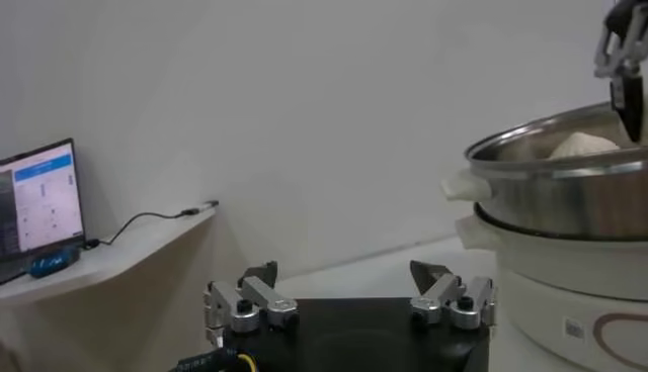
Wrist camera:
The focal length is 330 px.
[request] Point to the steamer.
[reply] (568, 197)
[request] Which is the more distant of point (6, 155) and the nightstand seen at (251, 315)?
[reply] Not in view
